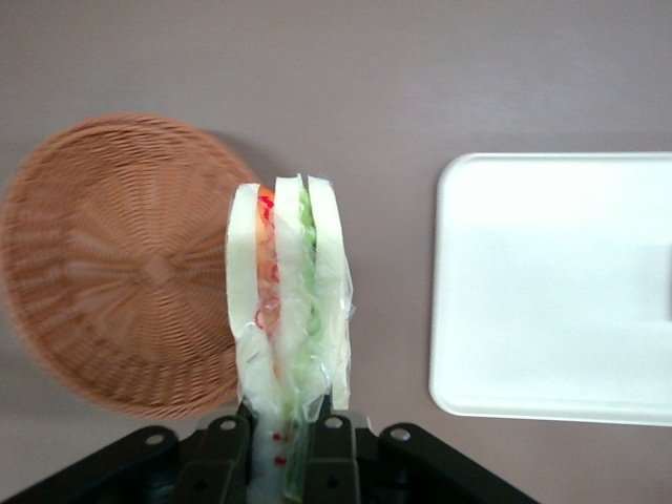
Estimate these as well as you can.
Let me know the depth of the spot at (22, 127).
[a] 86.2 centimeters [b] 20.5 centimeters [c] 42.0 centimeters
c
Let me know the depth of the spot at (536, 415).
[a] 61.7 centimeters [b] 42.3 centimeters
b
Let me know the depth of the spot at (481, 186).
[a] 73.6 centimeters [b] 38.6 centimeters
b
